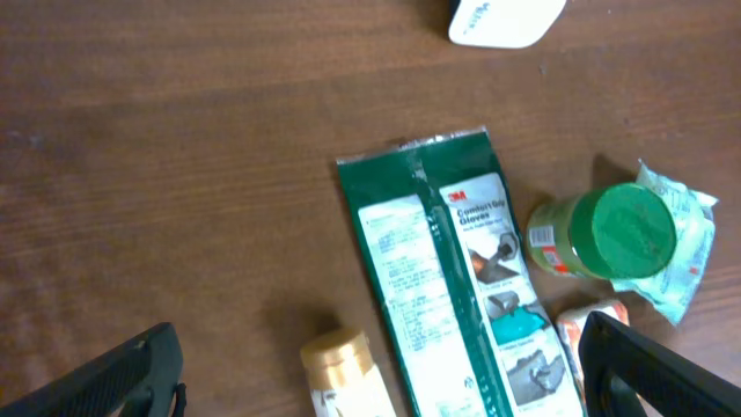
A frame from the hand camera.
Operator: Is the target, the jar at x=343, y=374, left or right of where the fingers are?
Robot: left
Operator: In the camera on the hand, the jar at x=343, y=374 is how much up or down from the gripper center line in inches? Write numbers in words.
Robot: down five inches
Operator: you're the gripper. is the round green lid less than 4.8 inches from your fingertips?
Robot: no
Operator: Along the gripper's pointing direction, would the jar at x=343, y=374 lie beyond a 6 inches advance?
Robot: no
